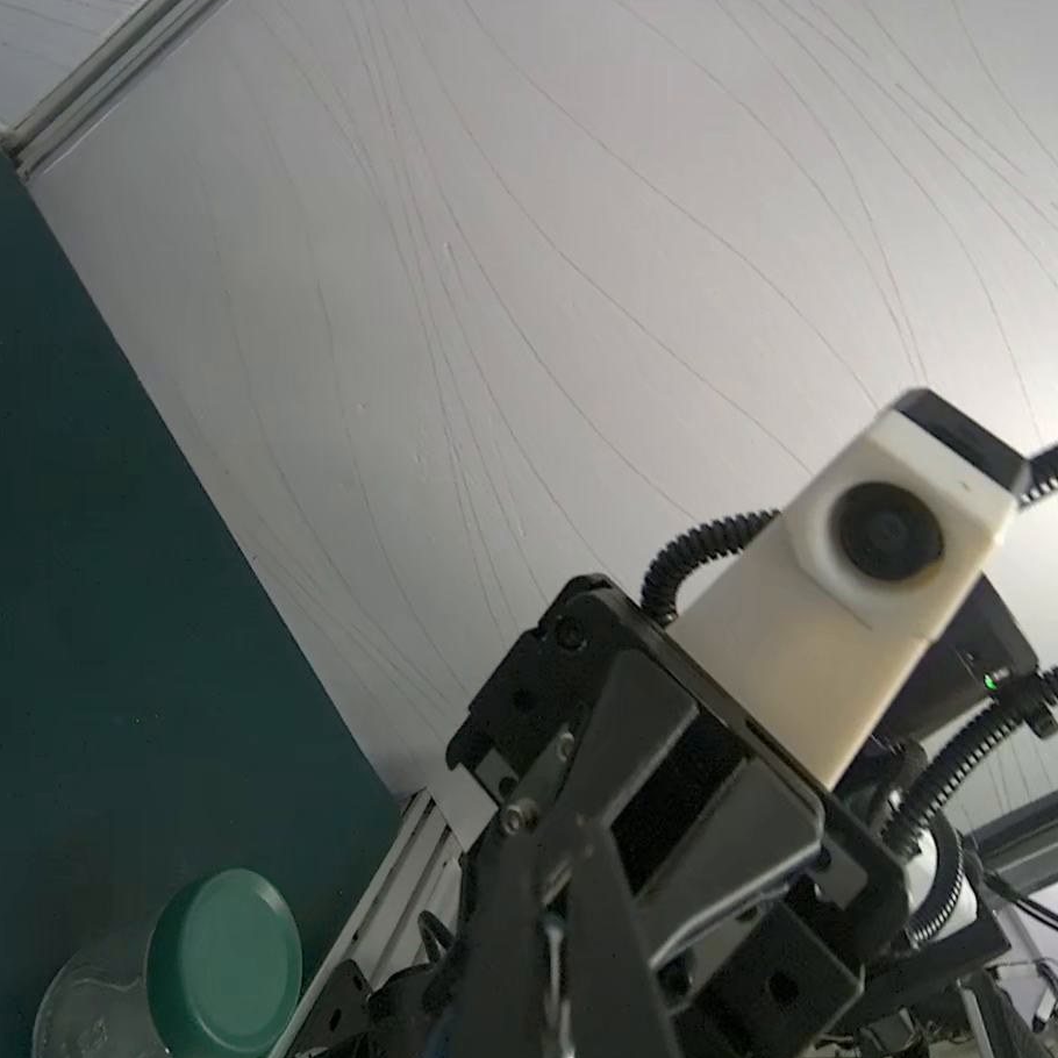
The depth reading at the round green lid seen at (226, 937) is 390 mm.
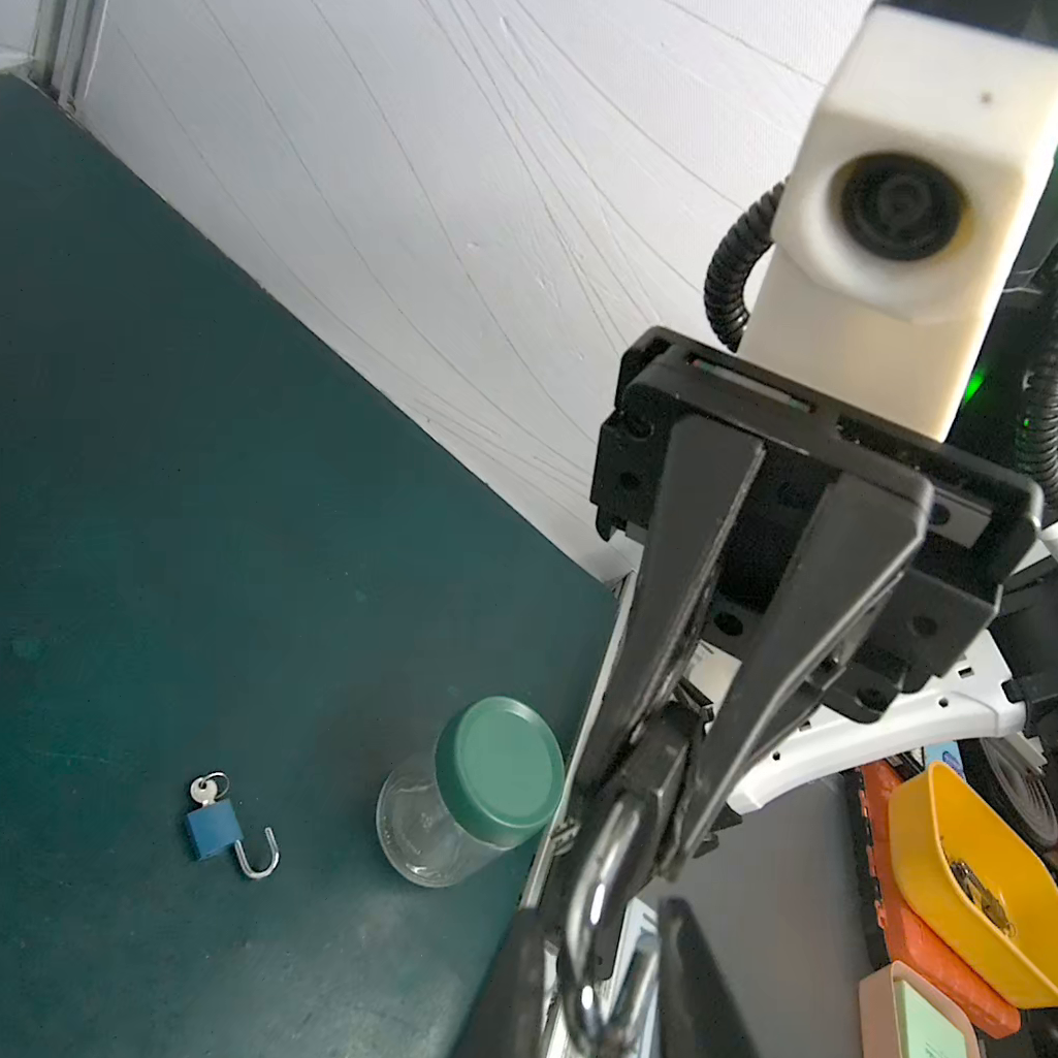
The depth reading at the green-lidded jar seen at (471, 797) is 392 mm.
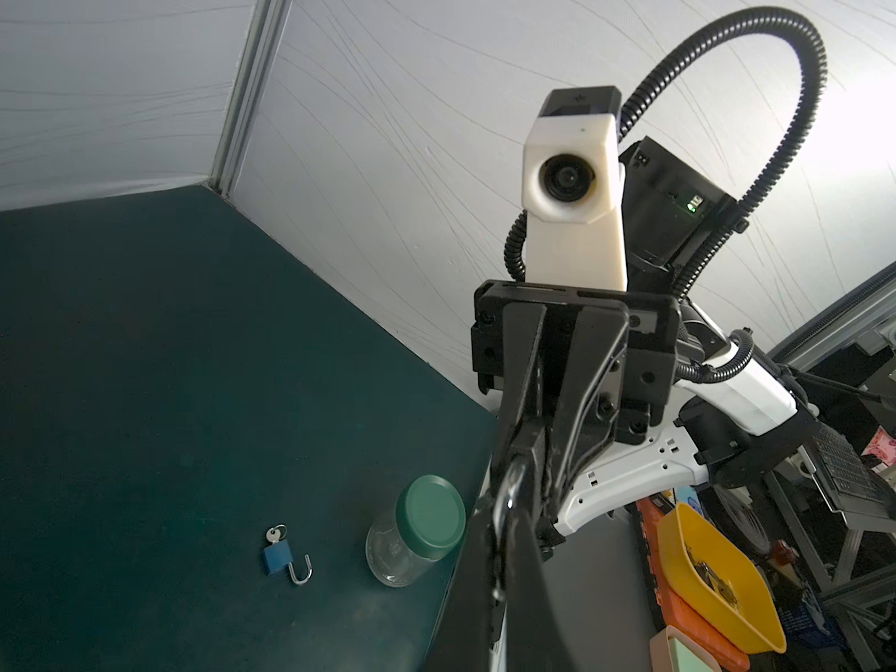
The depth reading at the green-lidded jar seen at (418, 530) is 401 mm.
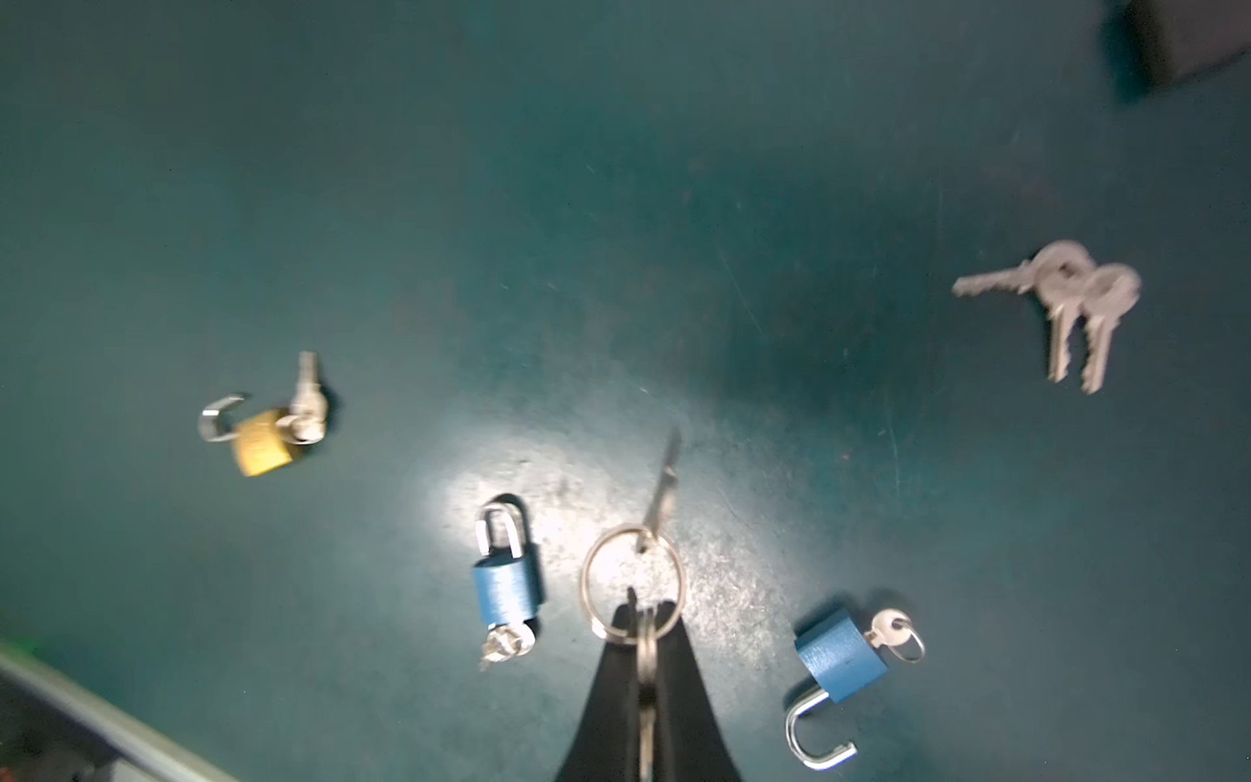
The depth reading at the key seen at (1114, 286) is 147 mm.
